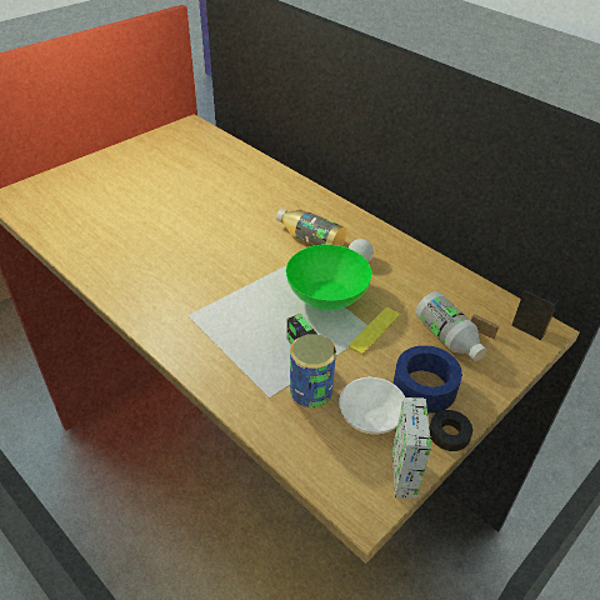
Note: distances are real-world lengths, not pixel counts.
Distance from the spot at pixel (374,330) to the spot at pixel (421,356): 4.9 inches
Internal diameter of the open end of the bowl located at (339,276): 6.5 inches
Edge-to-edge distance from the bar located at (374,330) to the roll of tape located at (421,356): 2.9 inches
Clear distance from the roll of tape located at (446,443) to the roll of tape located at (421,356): 0.4 inches
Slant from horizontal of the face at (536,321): 90 deg
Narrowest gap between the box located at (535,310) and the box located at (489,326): 1.9 inches
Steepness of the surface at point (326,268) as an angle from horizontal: 50 deg
